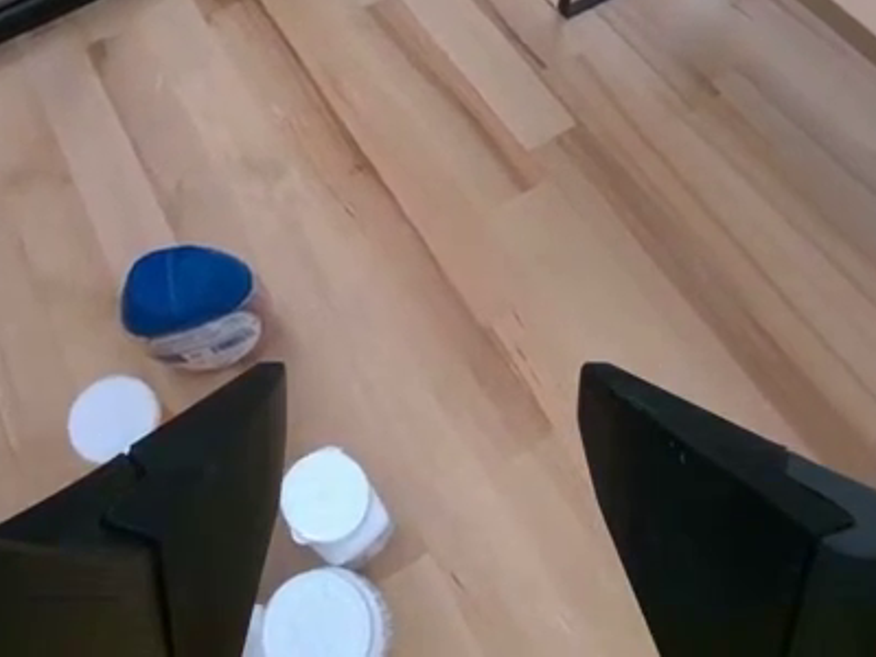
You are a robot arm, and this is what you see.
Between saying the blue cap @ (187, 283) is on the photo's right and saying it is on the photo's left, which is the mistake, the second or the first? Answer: The first.
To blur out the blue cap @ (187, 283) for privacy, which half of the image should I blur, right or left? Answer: Left.
